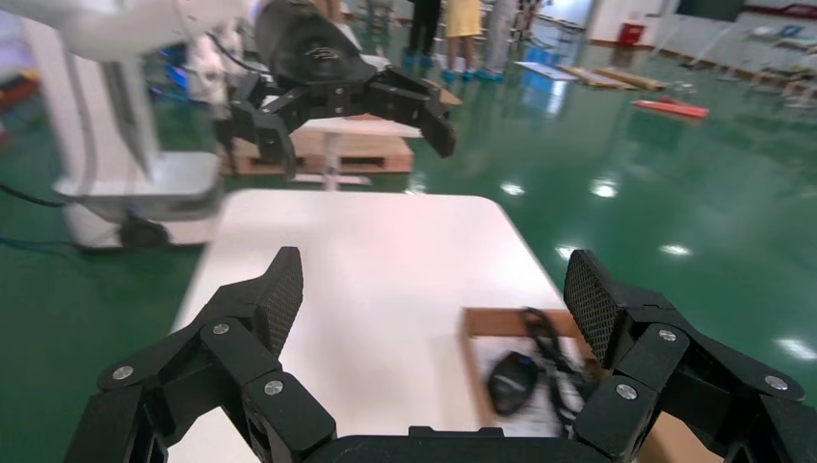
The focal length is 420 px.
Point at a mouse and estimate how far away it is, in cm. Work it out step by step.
Pixel: (511, 381)
Edge pixels: (489, 372), (531, 396)
Apparent size = √((531 − 489)² + (396 − 372)²) = 48 px
Actual size ≈ 5.5 cm
Distance = focal length × actual size / apparent size = 420 × 5.5 / 48 = 48.1 cm
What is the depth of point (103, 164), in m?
1.409
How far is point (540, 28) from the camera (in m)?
5.645
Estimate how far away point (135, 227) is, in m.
1.606
